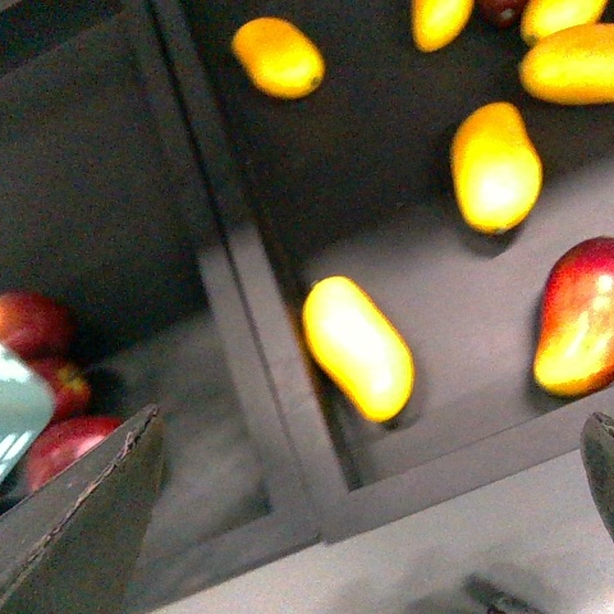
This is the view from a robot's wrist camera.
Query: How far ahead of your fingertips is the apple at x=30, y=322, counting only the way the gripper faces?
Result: Looks like 30.5 centimetres.
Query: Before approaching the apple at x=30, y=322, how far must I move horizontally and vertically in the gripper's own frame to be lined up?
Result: You'd move 27.4 centimetres left and 16.1 centimetres down.
